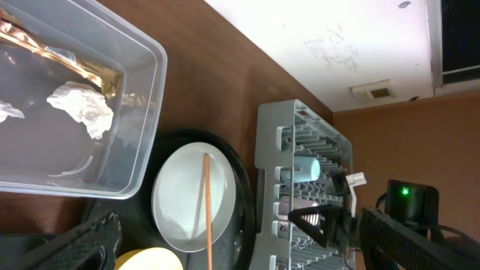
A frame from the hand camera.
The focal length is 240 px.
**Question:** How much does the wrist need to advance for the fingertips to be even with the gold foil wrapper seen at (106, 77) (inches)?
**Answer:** 9.6in

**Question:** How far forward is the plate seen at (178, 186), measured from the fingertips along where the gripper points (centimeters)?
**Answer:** 26.7cm

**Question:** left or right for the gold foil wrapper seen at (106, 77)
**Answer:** left

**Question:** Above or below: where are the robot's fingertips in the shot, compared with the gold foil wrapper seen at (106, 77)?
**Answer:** below

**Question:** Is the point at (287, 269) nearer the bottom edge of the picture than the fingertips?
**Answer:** yes

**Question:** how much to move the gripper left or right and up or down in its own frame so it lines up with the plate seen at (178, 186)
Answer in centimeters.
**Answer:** left: 10.6cm and down: 19.1cm

